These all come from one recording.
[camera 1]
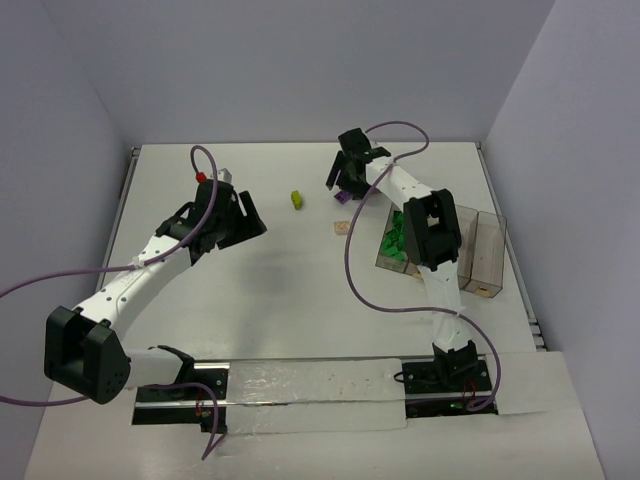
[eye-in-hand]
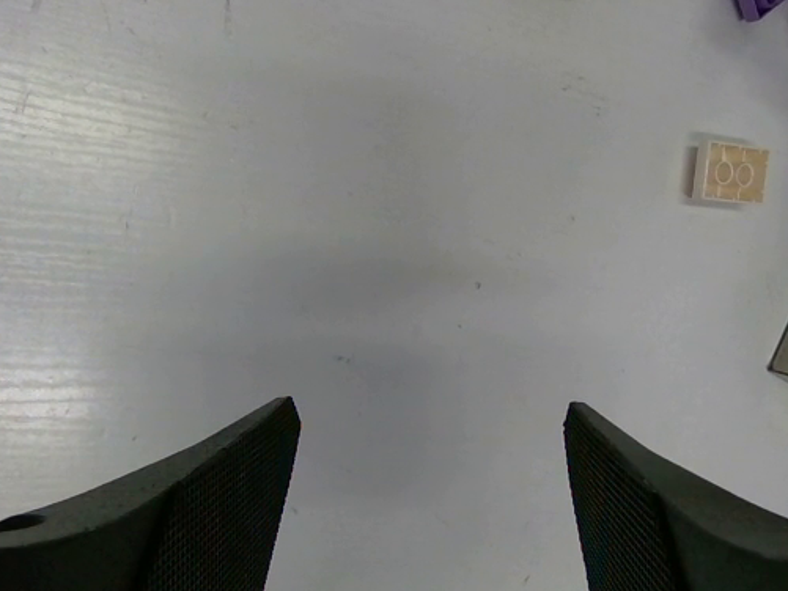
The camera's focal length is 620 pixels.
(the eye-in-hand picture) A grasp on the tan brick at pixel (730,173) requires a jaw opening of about 0.032 m.
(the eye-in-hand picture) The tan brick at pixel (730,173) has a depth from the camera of 0.338 m.
